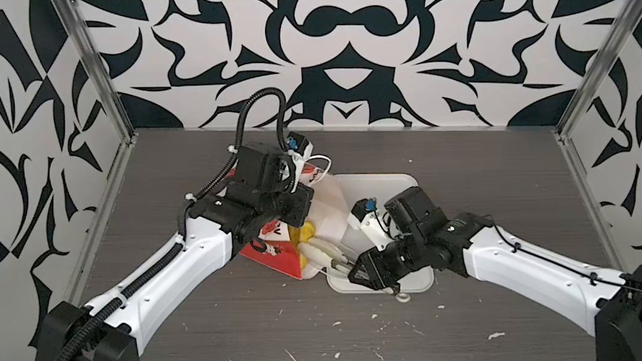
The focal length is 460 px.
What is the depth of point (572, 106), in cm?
120.1
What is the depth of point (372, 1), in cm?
100.3
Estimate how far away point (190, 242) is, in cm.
54.8
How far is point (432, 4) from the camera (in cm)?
101.1
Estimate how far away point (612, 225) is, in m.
1.091
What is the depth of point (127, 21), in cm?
104.2
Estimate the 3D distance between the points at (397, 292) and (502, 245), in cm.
25.6
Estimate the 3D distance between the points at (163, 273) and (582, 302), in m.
0.445
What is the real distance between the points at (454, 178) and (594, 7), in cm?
47.6
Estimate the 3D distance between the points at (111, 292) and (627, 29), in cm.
113.2
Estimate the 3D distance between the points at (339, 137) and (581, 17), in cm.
62.4
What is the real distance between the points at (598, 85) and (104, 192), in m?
1.252
